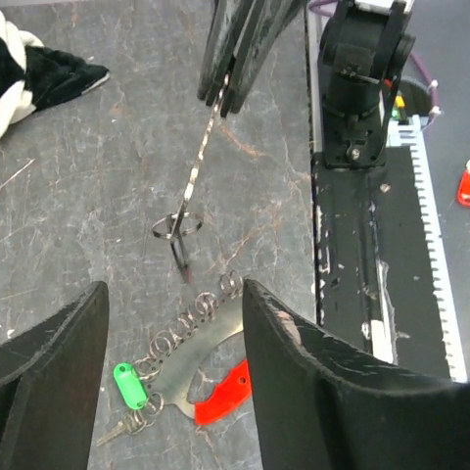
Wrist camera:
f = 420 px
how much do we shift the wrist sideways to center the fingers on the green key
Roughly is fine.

From here, 5 cm to the left.

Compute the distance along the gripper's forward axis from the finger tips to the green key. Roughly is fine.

8 cm.

